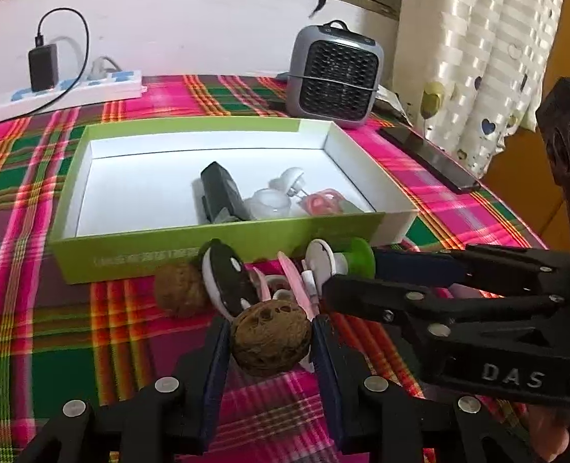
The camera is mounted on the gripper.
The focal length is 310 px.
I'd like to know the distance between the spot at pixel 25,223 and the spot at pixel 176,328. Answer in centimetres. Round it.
~15 centimetres
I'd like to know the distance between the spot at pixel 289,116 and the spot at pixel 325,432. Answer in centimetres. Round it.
~37 centimetres
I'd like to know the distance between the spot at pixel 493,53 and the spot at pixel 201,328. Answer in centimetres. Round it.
~98 centimetres
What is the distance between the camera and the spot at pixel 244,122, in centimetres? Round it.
~28 centimetres
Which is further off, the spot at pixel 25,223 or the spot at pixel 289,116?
The spot at pixel 289,116
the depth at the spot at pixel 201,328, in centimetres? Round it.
~15 centimetres
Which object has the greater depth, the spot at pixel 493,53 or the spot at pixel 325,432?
The spot at pixel 493,53
